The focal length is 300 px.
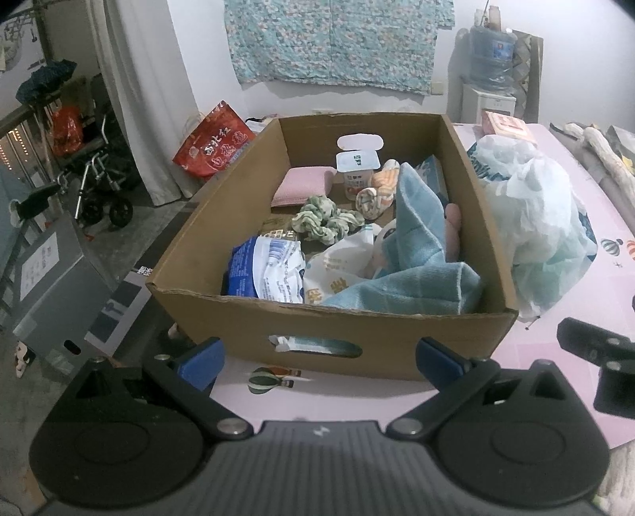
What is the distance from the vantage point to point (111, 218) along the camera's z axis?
140.4 cm

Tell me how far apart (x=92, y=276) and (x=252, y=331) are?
753 mm

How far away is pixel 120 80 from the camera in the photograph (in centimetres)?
100.8

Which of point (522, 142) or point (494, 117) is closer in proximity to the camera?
point (522, 142)

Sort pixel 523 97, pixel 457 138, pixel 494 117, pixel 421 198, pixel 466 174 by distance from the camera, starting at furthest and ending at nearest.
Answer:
pixel 523 97, pixel 494 117, pixel 457 138, pixel 466 174, pixel 421 198

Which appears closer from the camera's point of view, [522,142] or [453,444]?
[453,444]

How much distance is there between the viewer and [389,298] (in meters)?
0.23

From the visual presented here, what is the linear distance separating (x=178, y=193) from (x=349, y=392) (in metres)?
1.60

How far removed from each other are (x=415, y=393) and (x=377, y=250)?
5.70 inches

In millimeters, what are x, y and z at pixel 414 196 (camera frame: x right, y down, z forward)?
(77, -62, 237)

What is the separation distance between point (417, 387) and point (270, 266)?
0.19 metres

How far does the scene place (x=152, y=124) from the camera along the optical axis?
3.974 ft

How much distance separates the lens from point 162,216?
4.781ft

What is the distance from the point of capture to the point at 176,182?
57.17 inches

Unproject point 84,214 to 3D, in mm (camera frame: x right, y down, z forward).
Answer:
(-1613, -373, 1512)

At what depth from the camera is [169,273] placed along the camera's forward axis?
251 millimetres

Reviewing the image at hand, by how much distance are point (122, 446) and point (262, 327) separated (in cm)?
18.7

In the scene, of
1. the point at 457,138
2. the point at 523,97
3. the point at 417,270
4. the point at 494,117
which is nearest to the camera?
the point at 417,270

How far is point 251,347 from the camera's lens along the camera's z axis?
0.27 m

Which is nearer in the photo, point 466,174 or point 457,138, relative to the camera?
point 466,174

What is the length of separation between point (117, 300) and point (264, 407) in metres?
0.38

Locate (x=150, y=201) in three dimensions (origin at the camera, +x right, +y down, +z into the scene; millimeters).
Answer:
(-1081, -432, 1607)

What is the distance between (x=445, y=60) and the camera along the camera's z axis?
1383mm
